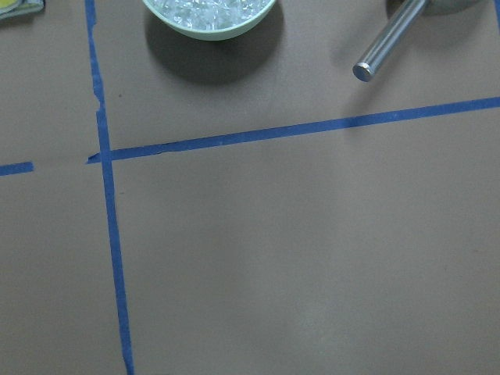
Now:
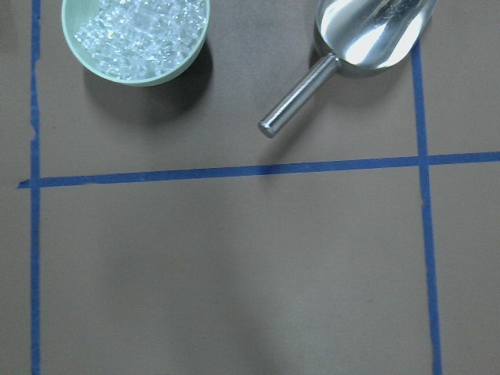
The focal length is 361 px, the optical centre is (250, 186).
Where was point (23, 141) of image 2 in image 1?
[88, 113]
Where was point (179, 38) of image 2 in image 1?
out of view
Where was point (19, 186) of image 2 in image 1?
[89, 161]
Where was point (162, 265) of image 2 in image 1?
[249, 231]
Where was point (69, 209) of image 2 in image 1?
[145, 181]
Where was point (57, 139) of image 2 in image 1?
[124, 108]
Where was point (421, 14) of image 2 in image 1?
out of view
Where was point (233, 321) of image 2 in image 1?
[330, 284]
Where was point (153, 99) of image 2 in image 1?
[223, 57]
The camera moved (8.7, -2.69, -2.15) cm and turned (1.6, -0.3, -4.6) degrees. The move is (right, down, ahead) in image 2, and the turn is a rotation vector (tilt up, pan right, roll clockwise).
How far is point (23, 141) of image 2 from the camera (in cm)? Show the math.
In image 1: (88, 113)
Lens distortion: small
With the camera's turn undone = (88, 113) rotated by (-1.6, 0.3, 4.6) degrees = (97, 111)
Parallax in x = 97 − 23 = 74 px
Pixels from centre = 97 − 250 = -153 px
Depth = (focal length × move right − pixels from centre × move ahead) ÷ parallax = (361 × 8.7 − (-153) × (-2.15)) ÷ 74 = (3140.7 − 328.95) ÷ 74 = 2811.75 ÷ 74 = 38.0 cm
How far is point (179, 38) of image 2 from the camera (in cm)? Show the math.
In image 1: out of view, so can't triangulate
Depth by eye ≈ 34.2 cm
